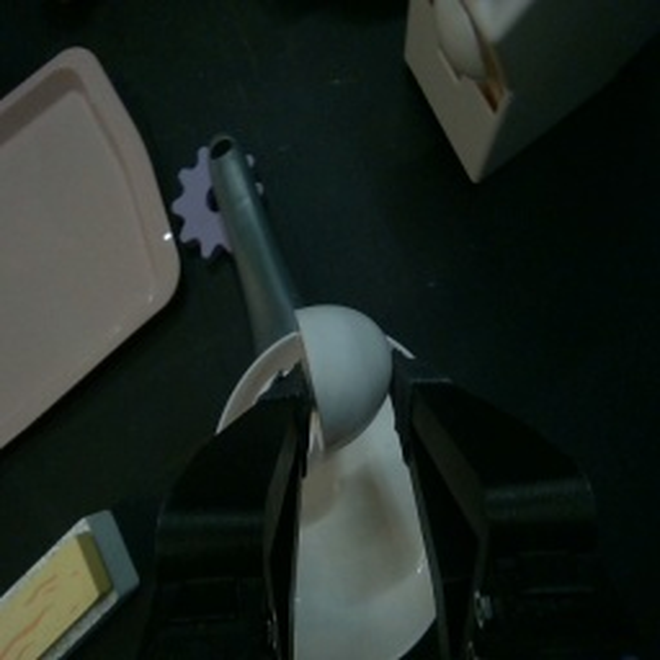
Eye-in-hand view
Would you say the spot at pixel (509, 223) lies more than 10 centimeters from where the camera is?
Yes
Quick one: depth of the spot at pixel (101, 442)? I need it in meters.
About 0.225 meters.
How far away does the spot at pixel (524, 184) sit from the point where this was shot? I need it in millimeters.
Close to 227 millimeters.
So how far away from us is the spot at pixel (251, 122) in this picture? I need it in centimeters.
About 25.1 centimeters.
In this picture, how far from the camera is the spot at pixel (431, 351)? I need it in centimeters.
It's 21.5 centimeters away.
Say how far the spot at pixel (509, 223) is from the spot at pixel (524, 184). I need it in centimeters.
~2.0 centimeters
